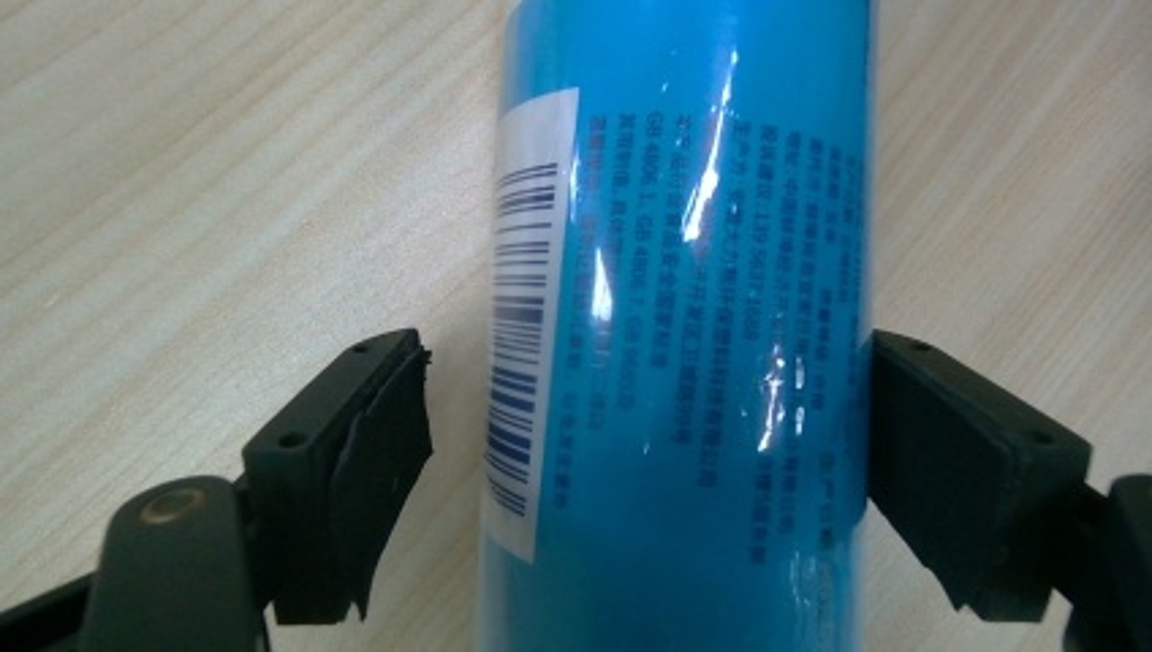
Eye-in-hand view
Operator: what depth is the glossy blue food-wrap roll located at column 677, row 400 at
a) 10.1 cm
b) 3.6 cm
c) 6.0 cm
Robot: c
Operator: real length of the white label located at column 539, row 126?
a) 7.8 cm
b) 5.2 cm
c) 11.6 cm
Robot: b
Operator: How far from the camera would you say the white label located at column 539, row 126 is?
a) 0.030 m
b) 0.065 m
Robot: b
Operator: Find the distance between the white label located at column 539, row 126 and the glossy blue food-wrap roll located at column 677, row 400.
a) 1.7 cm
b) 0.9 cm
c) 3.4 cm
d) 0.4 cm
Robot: c
